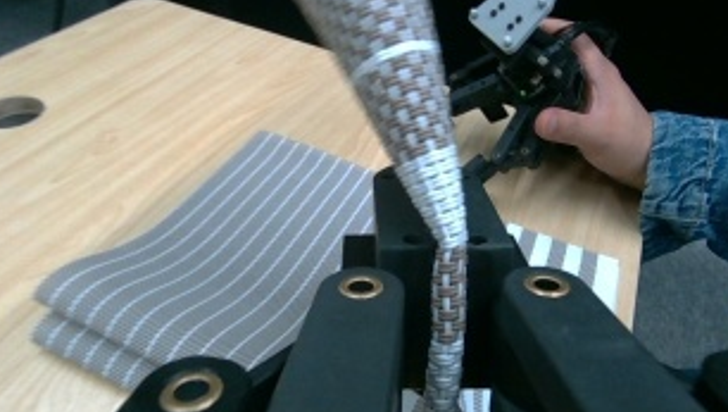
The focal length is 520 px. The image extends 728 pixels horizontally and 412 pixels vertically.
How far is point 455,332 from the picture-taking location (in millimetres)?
84

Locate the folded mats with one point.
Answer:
(231, 263)

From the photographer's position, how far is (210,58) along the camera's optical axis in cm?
55.1

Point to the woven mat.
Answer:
(386,48)

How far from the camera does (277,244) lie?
1.198ft

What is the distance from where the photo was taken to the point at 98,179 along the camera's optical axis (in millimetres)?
405

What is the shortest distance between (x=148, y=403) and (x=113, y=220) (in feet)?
1.146

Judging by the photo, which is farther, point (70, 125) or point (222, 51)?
point (222, 51)

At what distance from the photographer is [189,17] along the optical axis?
613mm

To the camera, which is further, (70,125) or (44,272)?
(70,125)

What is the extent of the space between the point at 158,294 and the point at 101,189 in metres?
0.136

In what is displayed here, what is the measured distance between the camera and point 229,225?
374mm

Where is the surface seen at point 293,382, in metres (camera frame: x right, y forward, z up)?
(-0.008, 0.060, -0.021)

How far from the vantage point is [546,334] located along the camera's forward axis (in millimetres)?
66

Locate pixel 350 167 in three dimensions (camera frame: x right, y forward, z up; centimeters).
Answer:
(-1.0, 43.4, 3.1)

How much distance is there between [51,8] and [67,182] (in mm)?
2000

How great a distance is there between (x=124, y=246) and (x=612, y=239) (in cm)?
35.7

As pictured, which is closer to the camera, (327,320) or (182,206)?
(327,320)

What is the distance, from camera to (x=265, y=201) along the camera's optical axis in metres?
0.397
